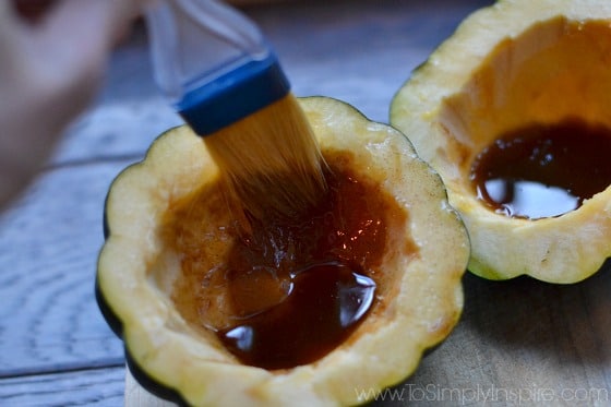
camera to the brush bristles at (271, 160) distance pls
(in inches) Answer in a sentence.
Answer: That's 17.2 inches.
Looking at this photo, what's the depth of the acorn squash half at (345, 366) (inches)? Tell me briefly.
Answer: Looks like 15.5 inches.
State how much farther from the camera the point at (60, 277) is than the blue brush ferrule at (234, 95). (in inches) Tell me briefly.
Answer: 4.3 inches.
